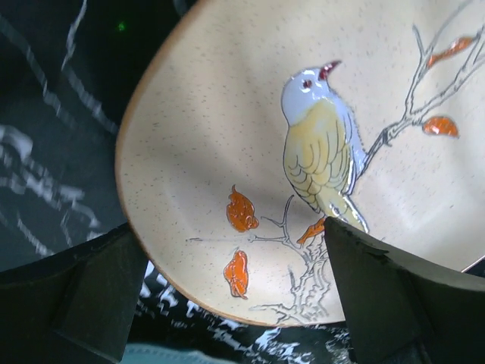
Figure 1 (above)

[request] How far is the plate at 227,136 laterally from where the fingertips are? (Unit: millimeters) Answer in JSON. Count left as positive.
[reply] {"left_mm": 4}
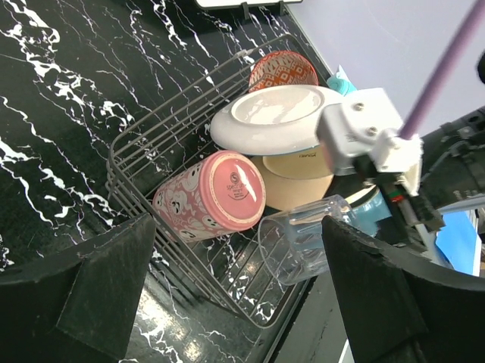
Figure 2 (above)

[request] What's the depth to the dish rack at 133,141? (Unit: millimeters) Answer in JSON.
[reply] {"value_mm": 394}
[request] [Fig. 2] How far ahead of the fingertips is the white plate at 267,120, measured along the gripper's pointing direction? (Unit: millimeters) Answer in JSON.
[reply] {"value_mm": 240}
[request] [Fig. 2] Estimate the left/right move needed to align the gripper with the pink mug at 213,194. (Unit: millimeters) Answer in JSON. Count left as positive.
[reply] {"left_mm": 28}
